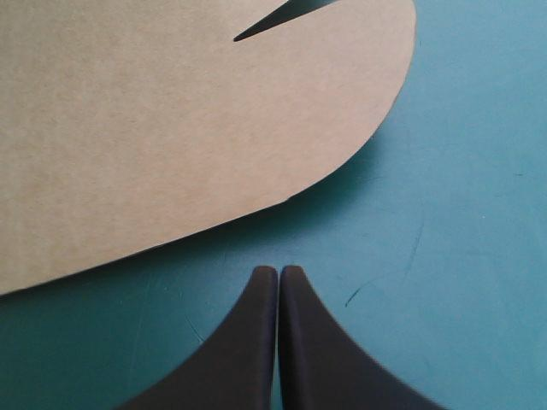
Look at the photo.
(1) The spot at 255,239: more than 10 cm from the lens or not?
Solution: Yes.
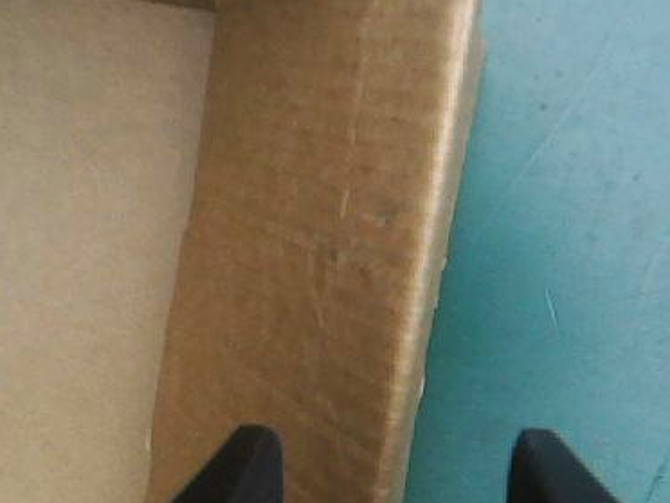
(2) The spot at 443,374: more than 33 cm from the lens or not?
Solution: No.
